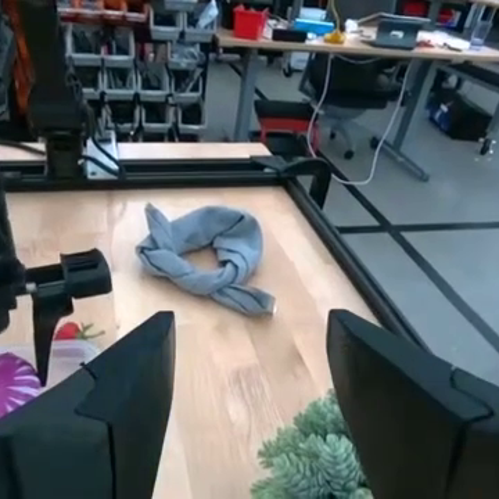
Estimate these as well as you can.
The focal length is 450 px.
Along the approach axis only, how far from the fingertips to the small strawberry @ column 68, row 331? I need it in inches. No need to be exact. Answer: 12
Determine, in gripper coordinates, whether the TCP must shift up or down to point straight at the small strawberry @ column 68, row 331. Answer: down
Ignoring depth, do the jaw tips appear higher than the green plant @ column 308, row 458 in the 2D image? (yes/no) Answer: yes
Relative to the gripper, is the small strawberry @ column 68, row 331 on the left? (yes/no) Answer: yes
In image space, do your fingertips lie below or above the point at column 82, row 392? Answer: above
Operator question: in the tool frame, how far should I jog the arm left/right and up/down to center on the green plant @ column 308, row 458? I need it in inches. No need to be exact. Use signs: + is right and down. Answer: 2, 6
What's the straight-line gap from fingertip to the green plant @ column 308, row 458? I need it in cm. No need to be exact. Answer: 18
